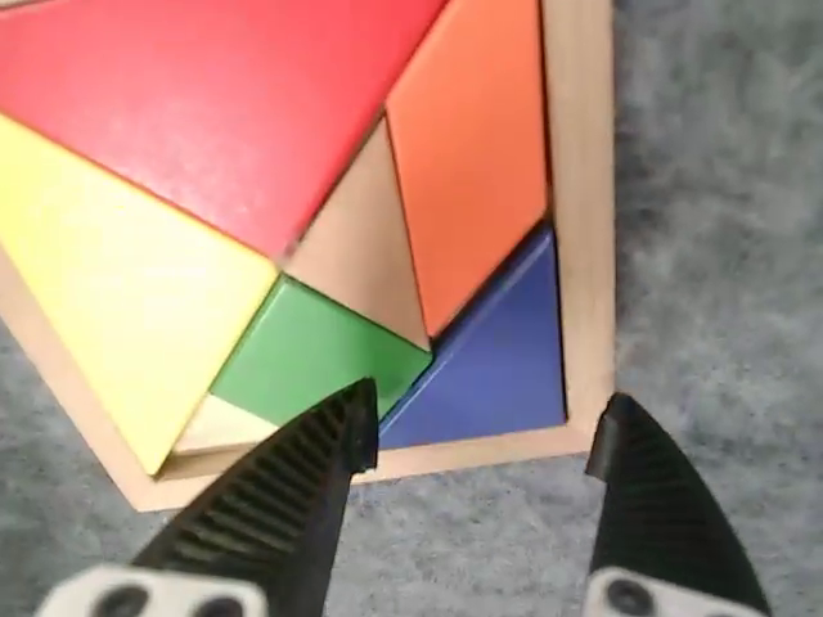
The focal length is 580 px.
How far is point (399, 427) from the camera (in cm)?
13.2
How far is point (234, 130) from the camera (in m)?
0.097
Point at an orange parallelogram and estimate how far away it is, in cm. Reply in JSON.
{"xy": [470, 154], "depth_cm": 9.8}
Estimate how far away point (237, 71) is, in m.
0.092
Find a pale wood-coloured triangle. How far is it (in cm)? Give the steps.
Pixel: (361, 257)
Endpoints: (294, 251), (406, 231)
Span in the image = sqrt((406 - 294)^2 + (251 - 231)^2) = 114 px
Real span ≈ 2.1 cm
Depth = focal length * real span / span in the image = 580 * 2.1 / 114 = 10.7 cm
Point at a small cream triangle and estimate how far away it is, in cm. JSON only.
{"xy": [225, 426], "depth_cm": 14.0}
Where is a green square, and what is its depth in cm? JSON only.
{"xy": [315, 354], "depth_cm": 12.0}
